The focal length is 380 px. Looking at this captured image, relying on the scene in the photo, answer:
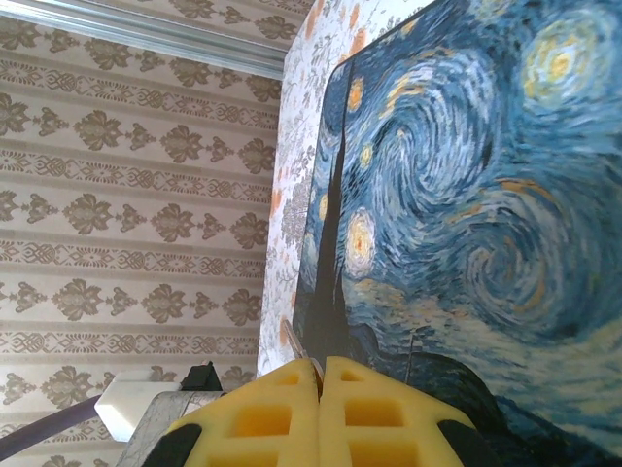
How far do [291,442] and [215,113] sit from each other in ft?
2.321

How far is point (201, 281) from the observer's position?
0.679 metres

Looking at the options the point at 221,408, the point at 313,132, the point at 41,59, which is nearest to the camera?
the point at 221,408

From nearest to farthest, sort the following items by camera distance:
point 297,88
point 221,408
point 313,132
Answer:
1. point 221,408
2. point 313,132
3. point 297,88

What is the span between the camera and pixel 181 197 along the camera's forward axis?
0.673m

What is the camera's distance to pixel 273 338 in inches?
20.78

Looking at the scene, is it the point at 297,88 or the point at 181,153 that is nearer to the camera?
the point at 297,88

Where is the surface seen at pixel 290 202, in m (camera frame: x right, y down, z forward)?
(-0.032, -0.041, 0.512)

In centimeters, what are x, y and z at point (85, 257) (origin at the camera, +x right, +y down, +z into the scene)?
(-37.8, 4.0, 62.2)

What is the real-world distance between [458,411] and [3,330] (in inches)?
28.87

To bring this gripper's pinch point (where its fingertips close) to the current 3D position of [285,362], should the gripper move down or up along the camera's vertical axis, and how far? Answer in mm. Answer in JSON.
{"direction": "down", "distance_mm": 122}

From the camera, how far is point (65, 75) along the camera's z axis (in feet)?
2.035

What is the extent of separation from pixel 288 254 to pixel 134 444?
398 millimetres

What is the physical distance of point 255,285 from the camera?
27.85 inches

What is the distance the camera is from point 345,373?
0.271 ft

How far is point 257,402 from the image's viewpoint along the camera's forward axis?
2.84 inches

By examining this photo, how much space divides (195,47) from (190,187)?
0.248m

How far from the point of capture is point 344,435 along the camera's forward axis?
6.0 centimetres

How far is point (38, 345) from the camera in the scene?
59.6cm

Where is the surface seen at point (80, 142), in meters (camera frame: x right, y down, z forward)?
(-0.388, -0.151, 0.625)

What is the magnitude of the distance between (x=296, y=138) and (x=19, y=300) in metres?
0.504

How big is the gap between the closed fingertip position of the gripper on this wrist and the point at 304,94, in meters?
0.463

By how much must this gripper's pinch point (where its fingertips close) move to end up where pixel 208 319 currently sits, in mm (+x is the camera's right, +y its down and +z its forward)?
(-190, 119, 586)

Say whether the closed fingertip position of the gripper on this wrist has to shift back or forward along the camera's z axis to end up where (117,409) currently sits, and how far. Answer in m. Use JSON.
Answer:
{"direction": "forward", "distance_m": 0.023}

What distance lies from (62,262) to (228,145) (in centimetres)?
34.0

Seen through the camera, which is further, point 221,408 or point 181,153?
point 181,153

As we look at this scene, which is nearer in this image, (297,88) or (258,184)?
(297,88)
